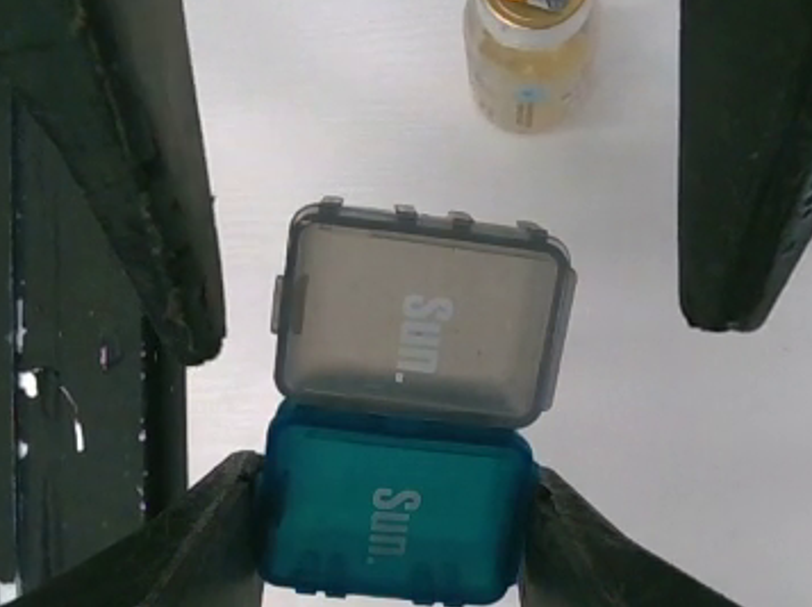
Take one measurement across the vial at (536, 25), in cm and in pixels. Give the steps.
True size ≈ 4.4 cm
Opposite edges: (465, 25), (594, 25)
Size in pixels = 594 - 465 = 129 px
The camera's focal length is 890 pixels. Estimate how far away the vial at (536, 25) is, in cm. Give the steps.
Depth = focal length * true size / size in pixels = 890 * 4.4 / 129 = 30.4 cm
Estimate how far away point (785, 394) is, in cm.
36.6
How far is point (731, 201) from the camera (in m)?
0.109
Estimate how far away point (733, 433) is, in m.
0.368
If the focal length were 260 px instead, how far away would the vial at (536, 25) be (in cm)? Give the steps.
Depth = focal length * true size / size in pixels = 260 * 4.4 / 129 = 8.9 cm
